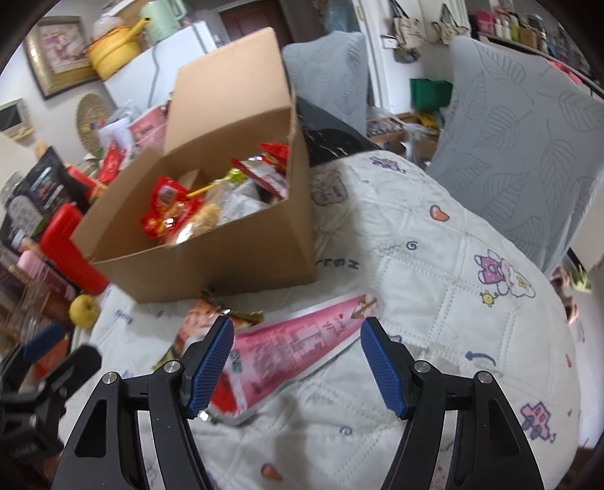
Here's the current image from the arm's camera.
Question: For the log: distance between the spot at pixel 476,251 and the pink cone at 302,339?
1. 58.2 cm
2. 38.5 cm
3. 16.9 cm
4. 25.5 cm
Answer: 3

Question: Work out how far the spot at pixel 375,366 is from the spot at pixel 416,128.
1. 66.1 cm
2. 39.0 cm
3. 112.0 cm
4. 189.7 cm
Answer: 4

Question: Estimate depth: the pink cone at 302,339.
1. 27.1 cm
2. 14.7 cm
3. 4.3 cm
4. 8.0 cm
Answer: 2

Question: Does the spot at pixel 416,128 lie farther from the camera than the spot at pixel 375,366?
1. Yes
2. No
Answer: 1

Question: Measure the spot at pixel 357,344 to the spot at pixel 287,210, straight line.
1. 4.8 cm
2. 2.2 cm
3. 10.4 cm
4. 22.5 cm
Answer: 3

